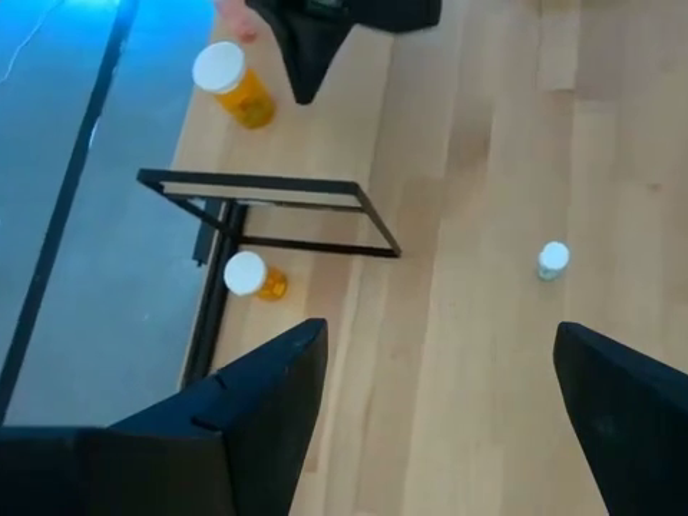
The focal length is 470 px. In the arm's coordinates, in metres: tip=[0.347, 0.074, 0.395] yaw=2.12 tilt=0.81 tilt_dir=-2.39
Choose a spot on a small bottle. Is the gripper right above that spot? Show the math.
Small bottle: at (227, 79)
Spot straight below the gripper: (493, 448)
Gap right in the picture ≈ -0.186 m
Gap up in the picture ≈ 0.271 m
Picture right, in the arm's axes = (cos(yaw), sin(yaw)) = (cos(2.12), sin(2.12)) = (-0.522, 0.853)
Picture up, in the arm's axes = (-sin(yaw), cos(yaw)) = (-0.853, -0.522)
Move = gap right × picture right + gap up × picture up = -0.186 × (-0.522, 0.853) + 0.271 × (-0.853, -0.522) = (-0.134, -0.300) m
Target = tip + move = (0.347, 0.074) + (-0.134, -0.300) = (0.213, -0.226) m
Length of the move = √((-0.134)² + (-0.300)²) = 0.329 m
Lined up (within 0.02 m)? 0.329 ≥ 0.02, so no
